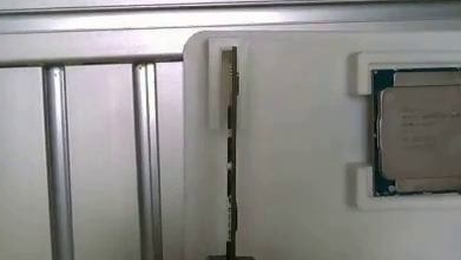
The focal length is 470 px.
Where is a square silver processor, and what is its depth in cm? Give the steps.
Pixel: (429, 123)
Edge pixels: (429, 83), (429, 190)
Size in pixels = 190 - 83 = 107 px
Actual size: about 4.4 cm
Distance from the camera = focal length * actual size / size in pixels = 470 * 4.4 / 107 = 19.3 cm
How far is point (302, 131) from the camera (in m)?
0.196
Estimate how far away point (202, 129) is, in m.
0.192
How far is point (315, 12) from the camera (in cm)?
20.8
